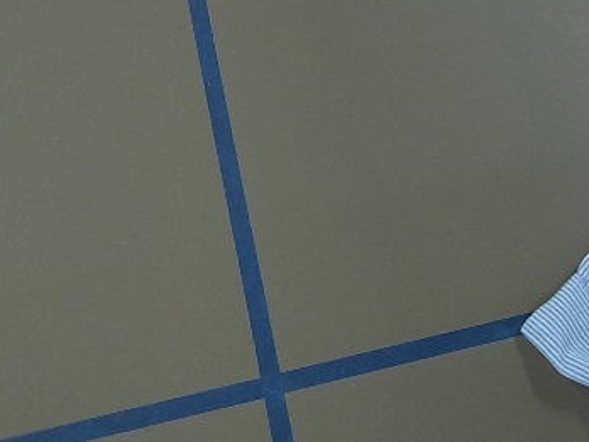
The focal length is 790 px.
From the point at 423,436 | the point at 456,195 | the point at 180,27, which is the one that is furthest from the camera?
the point at 180,27

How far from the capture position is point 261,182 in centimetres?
42.4

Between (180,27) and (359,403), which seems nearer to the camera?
(359,403)

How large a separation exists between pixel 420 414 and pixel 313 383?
5.5cm

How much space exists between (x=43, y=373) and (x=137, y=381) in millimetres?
47

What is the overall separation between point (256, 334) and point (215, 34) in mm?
168

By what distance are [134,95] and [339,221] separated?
13.2 cm

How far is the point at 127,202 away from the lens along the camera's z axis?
425 millimetres

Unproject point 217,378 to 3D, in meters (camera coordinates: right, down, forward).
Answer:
(-0.038, 0.078, 0.402)

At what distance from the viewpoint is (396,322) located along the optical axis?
404 mm

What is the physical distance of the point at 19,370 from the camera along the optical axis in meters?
0.41

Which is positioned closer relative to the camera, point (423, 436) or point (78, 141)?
point (423, 436)

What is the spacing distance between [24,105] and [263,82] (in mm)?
129

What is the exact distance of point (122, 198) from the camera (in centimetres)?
42.5

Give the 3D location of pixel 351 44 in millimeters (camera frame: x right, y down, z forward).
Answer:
(32, -100, 440)

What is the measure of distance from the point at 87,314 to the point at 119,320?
0.02 metres

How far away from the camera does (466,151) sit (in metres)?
0.42

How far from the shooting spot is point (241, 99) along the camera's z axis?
17.13 inches

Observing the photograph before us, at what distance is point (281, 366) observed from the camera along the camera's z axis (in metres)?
0.40

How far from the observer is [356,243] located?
1.360 ft

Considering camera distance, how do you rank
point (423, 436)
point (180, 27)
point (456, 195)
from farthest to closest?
point (180, 27)
point (456, 195)
point (423, 436)

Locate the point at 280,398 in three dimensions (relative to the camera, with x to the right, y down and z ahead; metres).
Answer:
(-0.007, 0.088, 0.399)
